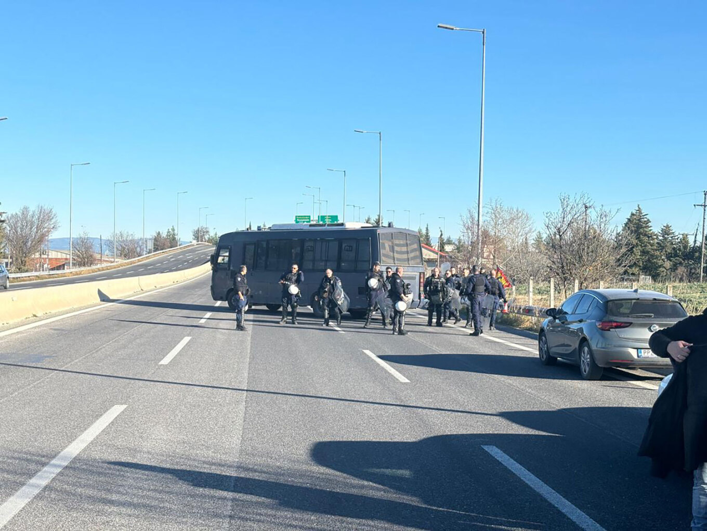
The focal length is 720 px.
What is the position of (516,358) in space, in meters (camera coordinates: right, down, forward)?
(3.13, 1.79, 13.84)

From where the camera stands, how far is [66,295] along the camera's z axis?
1039 inches

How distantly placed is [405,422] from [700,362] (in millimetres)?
4024

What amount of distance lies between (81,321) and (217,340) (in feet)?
22.0

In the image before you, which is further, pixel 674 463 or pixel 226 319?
pixel 226 319

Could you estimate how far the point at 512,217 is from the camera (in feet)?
160

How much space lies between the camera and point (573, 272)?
95.3 ft

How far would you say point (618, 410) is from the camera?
862 centimetres

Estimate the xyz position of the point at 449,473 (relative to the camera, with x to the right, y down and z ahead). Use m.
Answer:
(0.77, 1.67, 5.77)

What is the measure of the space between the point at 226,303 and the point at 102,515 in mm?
29160

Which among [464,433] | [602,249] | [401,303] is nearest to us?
[464,433]

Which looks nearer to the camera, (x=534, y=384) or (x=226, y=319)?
(x=534, y=384)

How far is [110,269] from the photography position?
75.7 metres

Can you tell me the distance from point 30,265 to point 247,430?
7540 centimetres

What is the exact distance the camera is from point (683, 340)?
4.24 metres

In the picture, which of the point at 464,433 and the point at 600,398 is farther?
the point at 600,398

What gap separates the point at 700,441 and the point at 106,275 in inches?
2568

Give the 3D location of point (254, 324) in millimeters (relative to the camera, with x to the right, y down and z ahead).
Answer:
(-2888, 1730, 21141)

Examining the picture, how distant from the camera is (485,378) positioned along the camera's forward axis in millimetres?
11055

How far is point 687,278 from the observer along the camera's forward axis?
201 ft

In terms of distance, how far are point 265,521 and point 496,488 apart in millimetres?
1812

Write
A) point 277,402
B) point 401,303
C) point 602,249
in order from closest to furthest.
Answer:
1. point 277,402
2. point 401,303
3. point 602,249

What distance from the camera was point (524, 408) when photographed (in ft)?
28.2
